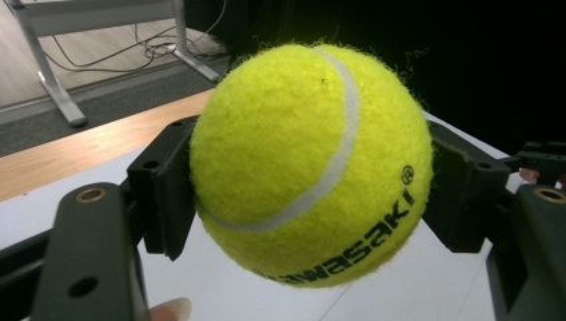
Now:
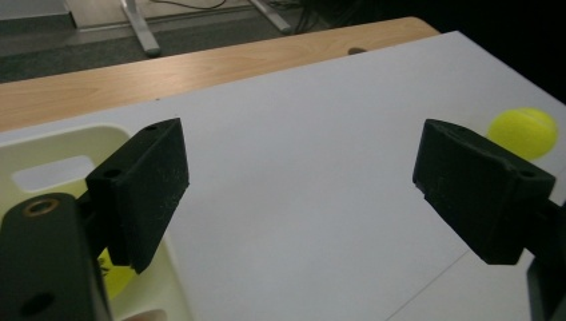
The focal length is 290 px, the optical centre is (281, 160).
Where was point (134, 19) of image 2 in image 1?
[54, 92]
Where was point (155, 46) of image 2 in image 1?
[80, 115]
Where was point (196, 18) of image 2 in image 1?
[123, 80]
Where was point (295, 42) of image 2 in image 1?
[189, 103]
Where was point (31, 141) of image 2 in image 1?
out of view
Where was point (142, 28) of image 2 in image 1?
[63, 100]
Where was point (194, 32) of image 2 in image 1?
[122, 95]
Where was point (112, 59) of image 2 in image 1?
[32, 137]
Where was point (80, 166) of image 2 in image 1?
out of view
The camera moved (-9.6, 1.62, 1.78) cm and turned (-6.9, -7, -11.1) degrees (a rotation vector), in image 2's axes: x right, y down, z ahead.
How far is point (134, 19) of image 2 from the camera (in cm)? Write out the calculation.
Same point in image 1: (54, 92)
Lens distortion: small
Corrected for the turn = (54, 92) rotated by (6.9, 7, 11.1) degrees = (117, 23)
Parallax in x = 117 - 134 = -17 px
Pixels from centre = 117 - 281 = -164 px
Depth = (focal length · move right - pixels from centre · move ahead) / parallax = (290 · (-9.6) - (-164) · 1.78) / (-17) = (-2784 - (-291.92)) / (-17) = -2492.08 / (-17) = 146.6 cm
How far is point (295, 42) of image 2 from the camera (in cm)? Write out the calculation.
Same point in image 1: (189, 103)
Lens distortion: small
Corrected for the turn = (189, 103) rotated by (6.9, 7, 11.1) degrees = (240, 54)
Parallax in x = 240 - 295 = -55 px
Pixels from centre = 240 - 281 = -41 px
Depth = (focal length · move right - pixels from centre · move ahead) / parallax = (290 · (-9.6) - (-41) · 1.78) / (-55) = (-2784 - (-72.98)) / (-55) = -2711.02 / (-55) = 49.3 cm
